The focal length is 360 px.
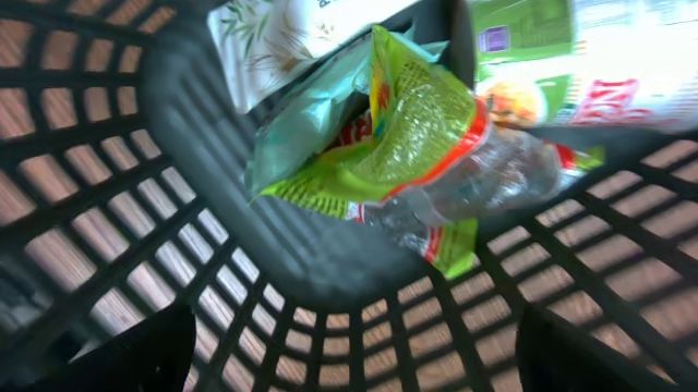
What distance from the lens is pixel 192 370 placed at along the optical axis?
176 millimetres

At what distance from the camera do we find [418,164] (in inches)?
5.55

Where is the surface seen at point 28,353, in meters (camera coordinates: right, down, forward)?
(-0.113, 0.055, 0.124)

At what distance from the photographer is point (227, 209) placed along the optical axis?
25.6 cm

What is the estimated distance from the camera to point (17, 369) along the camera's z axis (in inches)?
4.70

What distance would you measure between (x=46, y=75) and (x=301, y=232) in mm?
170

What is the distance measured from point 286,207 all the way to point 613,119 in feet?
0.676

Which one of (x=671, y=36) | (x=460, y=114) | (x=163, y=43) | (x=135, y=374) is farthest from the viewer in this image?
(x=163, y=43)

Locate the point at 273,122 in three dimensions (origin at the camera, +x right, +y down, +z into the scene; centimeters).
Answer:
(-3.9, -3.8, 17.7)

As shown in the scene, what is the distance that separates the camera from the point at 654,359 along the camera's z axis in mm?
140

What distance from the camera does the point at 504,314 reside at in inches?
7.65

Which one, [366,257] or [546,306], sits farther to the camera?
[366,257]

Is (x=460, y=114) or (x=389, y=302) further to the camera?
(x=389, y=302)

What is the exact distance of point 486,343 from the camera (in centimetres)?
18.7

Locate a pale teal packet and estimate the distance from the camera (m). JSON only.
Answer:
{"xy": [300, 124], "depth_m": 0.165}

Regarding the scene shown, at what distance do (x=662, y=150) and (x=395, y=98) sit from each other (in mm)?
193

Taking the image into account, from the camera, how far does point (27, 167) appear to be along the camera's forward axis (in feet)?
0.503

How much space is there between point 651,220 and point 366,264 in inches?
6.90
